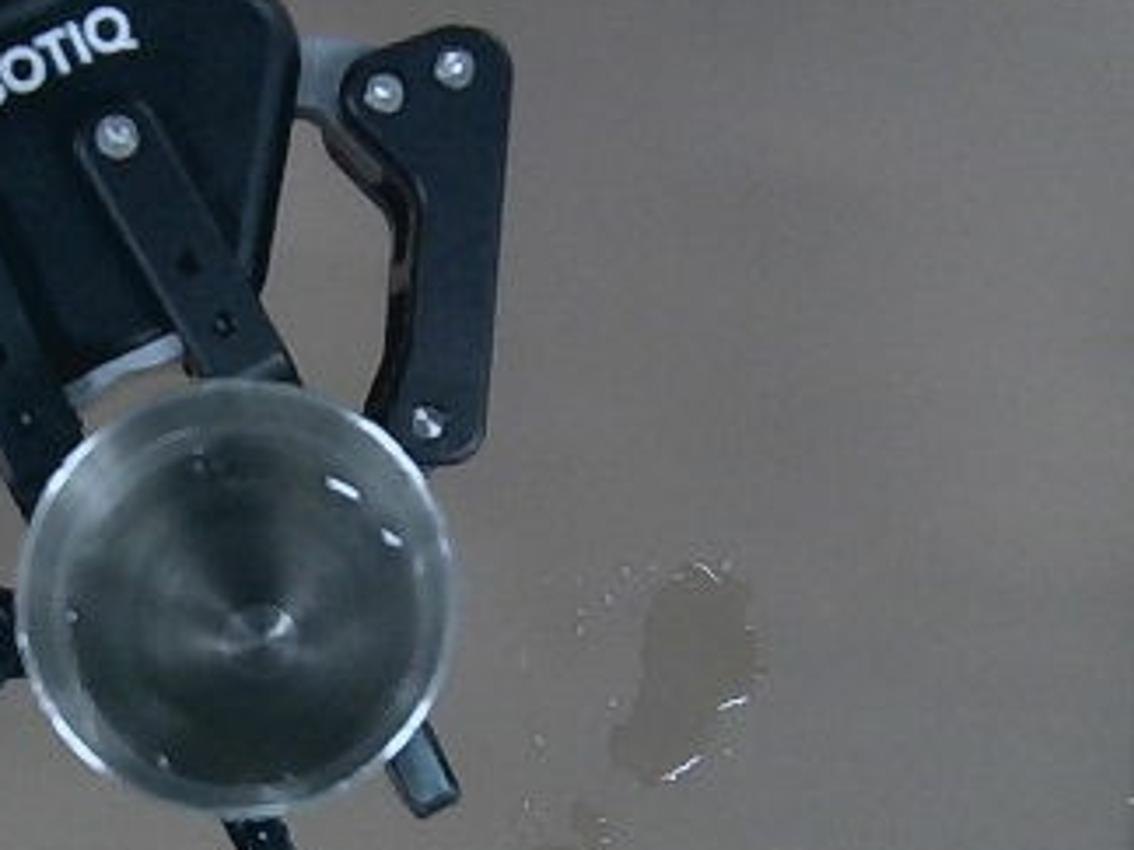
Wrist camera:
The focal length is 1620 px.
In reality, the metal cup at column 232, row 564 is 4.7 centimetres wide.
